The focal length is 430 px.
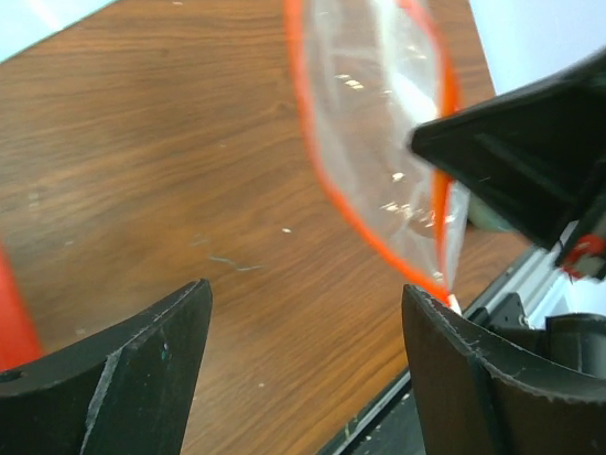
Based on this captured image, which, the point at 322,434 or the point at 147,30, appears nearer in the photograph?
the point at 147,30

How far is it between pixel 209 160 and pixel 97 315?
0.119 m

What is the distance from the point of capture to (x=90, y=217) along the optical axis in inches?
9.58

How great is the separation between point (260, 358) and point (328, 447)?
0.094 m

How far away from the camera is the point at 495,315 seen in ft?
1.625

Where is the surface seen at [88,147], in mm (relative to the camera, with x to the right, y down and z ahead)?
(-120, -45, 247)

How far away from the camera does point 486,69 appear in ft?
1.930

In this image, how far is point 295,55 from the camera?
35.8 centimetres

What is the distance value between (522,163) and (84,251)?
222 mm

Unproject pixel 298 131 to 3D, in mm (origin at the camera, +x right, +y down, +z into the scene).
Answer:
(-4, -78, 349)

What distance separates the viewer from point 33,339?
154 millimetres

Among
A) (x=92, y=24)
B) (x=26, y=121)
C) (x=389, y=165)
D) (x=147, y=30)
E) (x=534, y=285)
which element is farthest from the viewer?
(x=534, y=285)

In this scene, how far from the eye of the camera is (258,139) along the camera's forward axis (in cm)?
32.2

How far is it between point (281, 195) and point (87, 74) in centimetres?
14.7

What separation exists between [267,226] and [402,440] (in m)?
0.227

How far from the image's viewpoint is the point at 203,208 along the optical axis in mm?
287

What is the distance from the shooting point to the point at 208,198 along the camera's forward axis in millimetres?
290

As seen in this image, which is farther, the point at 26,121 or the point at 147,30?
the point at 147,30

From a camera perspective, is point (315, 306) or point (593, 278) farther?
point (315, 306)

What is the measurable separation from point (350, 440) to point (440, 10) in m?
0.499

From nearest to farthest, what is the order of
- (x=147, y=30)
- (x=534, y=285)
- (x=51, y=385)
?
(x=51, y=385) → (x=147, y=30) → (x=534, y=285)

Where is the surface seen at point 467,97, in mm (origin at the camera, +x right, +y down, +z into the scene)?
(213, -168, 540)

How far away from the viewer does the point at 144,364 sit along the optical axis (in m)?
0.097
